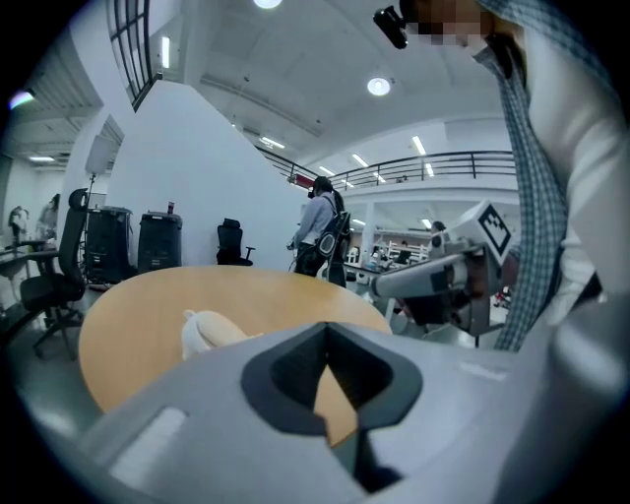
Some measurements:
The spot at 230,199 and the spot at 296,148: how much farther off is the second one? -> approx. 3.64m
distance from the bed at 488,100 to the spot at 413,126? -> I'd need a view that shows the bed, and this one doesn't.
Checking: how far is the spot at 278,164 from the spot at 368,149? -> approx. 3.40m
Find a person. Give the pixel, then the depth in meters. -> 320,231, 1.17m
